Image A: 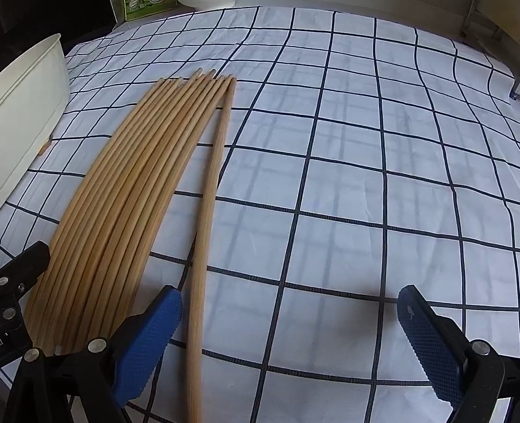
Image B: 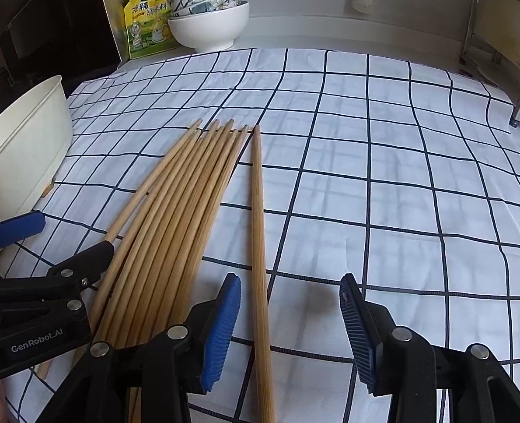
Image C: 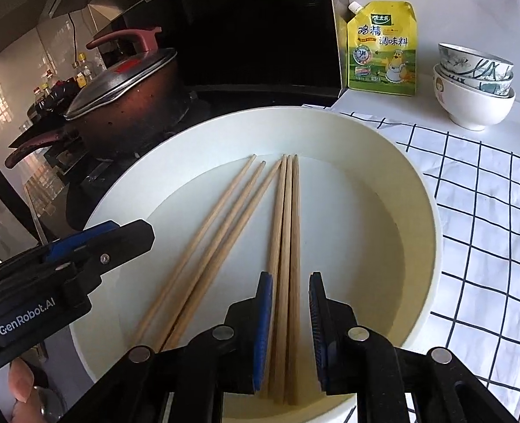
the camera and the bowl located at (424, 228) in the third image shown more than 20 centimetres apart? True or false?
false
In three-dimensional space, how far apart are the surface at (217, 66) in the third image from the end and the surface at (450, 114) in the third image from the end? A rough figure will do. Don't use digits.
twenty-one centimetres
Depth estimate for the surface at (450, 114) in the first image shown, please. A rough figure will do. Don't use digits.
seventeen centimetres
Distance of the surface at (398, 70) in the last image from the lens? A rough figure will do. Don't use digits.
thirty-seven centimetres
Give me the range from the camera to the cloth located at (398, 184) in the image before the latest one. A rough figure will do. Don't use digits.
sixteen centimetres
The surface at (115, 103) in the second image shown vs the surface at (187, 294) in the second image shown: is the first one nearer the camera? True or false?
false
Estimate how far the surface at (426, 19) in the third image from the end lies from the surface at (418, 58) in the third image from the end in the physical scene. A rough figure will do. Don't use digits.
twenty-three centimetres
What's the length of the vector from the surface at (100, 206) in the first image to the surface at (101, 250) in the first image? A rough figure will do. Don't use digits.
three centimetres
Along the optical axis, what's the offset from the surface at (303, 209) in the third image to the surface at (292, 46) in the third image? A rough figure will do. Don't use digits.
seventeen centimetres
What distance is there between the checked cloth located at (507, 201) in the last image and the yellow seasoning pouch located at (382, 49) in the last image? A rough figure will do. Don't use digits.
thirty-two centimetres
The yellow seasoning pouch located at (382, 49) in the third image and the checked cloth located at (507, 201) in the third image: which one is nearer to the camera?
the checked cloth
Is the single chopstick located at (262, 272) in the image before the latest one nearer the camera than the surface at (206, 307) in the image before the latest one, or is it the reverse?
the surface at (206, 307) in the image before the latest one
